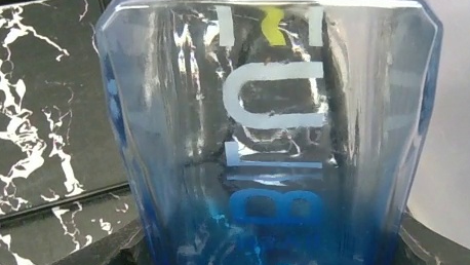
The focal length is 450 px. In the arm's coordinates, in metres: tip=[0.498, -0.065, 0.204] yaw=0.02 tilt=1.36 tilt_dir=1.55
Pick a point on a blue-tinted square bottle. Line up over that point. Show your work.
Blue-tinted square bottle: at (271, 155)
Going straight down, the gripper lands at: (274, 206)
Error right in the picture ≈ -0.010 m
Error up in the picture ≈ -0.007 m (as if seen from straight overhead; perspective puts the point's pixel above the landing spot)
Picture right, in the arm's axes = (cos(yaw), sin(yaw)) = (cos(0.02), sin(0.02)) = (1.000, 0.020)
Picture up, in the arm's axes = (-sin(yaw), cos(yaw)) = (-0.020, 1.000)
Move = error right * picture right + error up * picture up = -0.010 * (1.000, 0.020) + (-0.007) * (-0.020, 1.000) = (-0.010, -0.007) m
New position = tip + move = (0.498, -0.065) + (-0.010, -0.007) = (0.488, -0.072) m
Distance to move = sqrt((-0.010)^2 + (-0.007)^2) = 0.012 m
Already lined up (within 0.02 m)? 0.012 < 0.02, so yes
